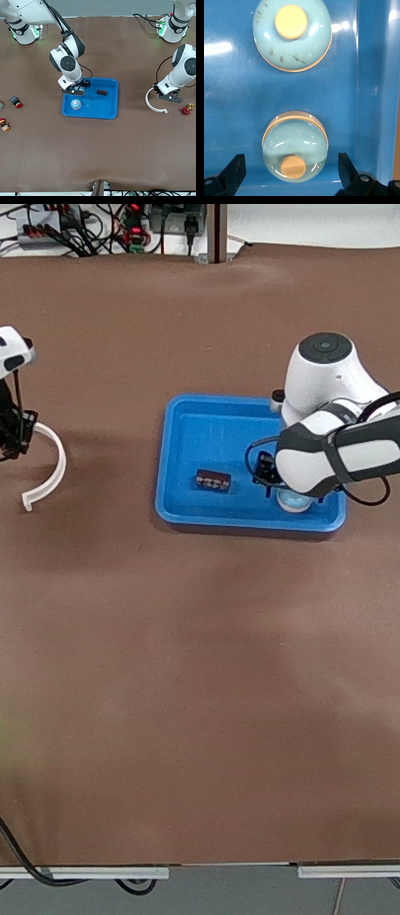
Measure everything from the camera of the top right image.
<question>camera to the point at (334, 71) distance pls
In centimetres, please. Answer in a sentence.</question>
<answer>The point at (334, 71) has a depth from the camera of 14.7 centimetres.</answer>
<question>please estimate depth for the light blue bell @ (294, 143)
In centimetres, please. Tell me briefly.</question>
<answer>The light blue bell @ (294, 143) sits 12.6 centimetres from the camera.</answer>
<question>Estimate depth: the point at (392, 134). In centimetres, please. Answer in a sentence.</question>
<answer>The image puts the point at (392, 134) at a depth of 13.0 centimetres.</answer>
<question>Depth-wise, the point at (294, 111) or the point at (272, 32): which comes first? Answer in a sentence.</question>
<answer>Of the point at (294, 111) and the point at (272, 32), the camera is closer to the point at (272, 32).</answer>
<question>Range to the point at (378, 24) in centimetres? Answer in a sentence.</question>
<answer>The range from the camera to the point at (378, 24) is 11.7 centimetres.</answer>
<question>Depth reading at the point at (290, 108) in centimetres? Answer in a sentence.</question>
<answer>The point at (290, 108) has a depth from the camera of 15.6 centimetres.</answer>
